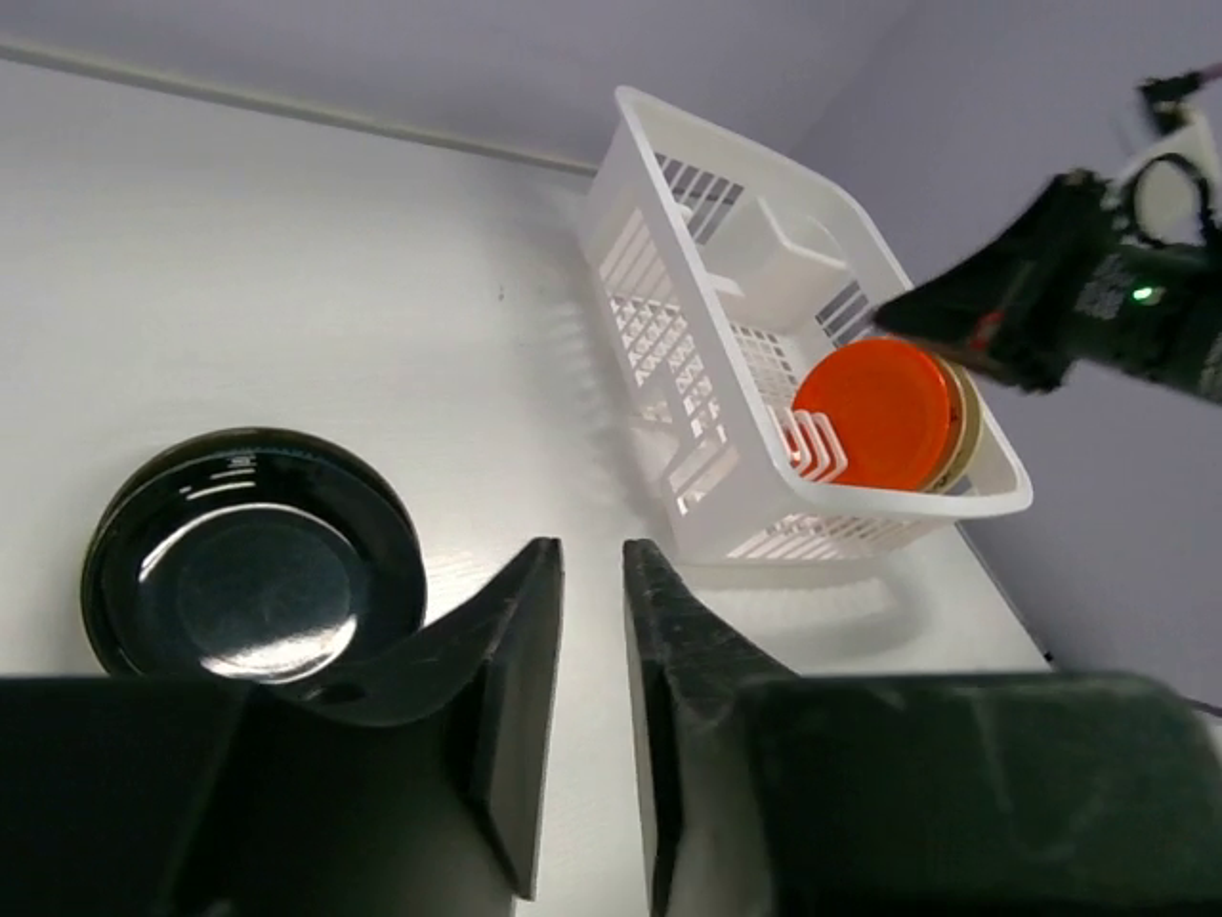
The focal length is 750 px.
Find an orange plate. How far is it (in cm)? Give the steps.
Pixel: (881, 390)
Edges: (841, 440), (945, 379)
Size in the image = √((945 - 841)² + (440 - 379)²) = 121 px
Actual size ≈ 10.1 cm
Depth = focal length · actual size / size in the image = 750 · 10.1 / 121 = 62.6 cm
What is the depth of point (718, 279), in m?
0.766
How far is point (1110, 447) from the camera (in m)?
0.744
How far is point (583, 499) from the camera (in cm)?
54.4
